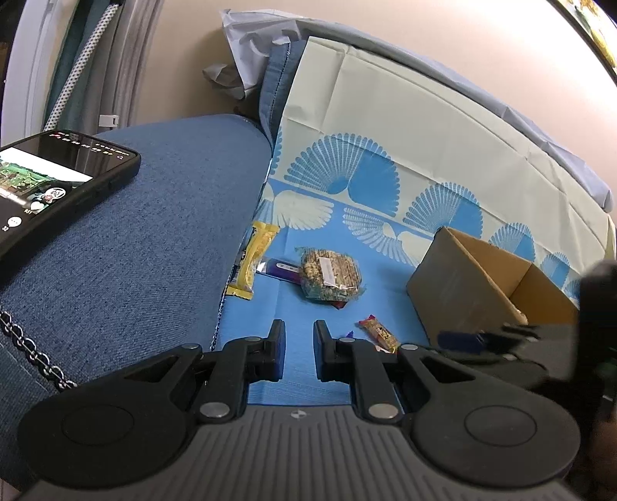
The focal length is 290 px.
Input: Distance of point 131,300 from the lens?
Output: 0.100 meters
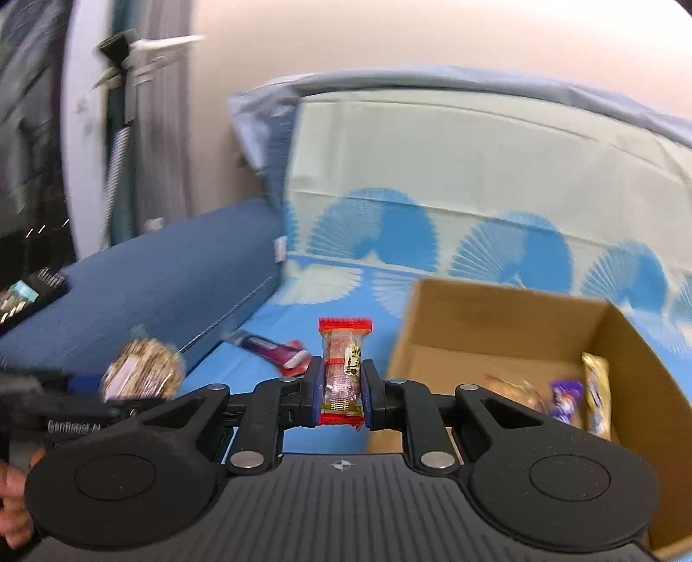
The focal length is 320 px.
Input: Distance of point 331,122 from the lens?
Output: 0.636 meters
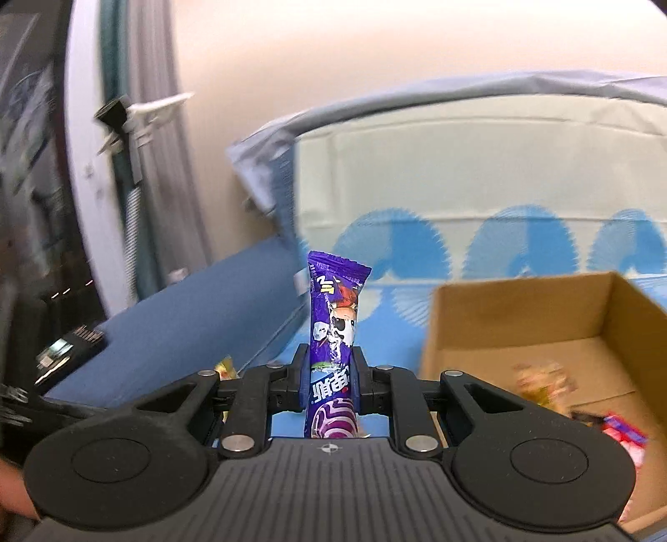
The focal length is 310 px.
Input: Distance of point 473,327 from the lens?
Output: 0.396 meters
